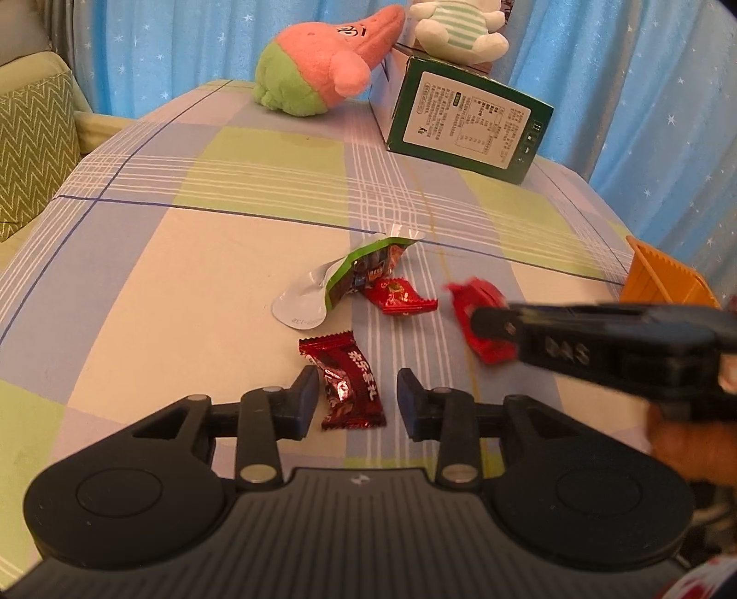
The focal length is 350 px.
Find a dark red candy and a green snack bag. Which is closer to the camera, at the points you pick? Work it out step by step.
Dark red candy: pixel (346, 377), depth ≈ 16.0 cm
Green snack bag: pixel (363, 272), depth ≈ 20.7 cm
Compare the depths: 16.0 < 20.7
Answer: dark red candy
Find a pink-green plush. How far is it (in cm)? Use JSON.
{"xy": [318, 64], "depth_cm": 36.4}
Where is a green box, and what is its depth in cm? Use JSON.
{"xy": [465, 120], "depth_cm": 37.4}
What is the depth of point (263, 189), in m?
0.283
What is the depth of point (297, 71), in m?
0.368
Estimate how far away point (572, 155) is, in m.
0.642
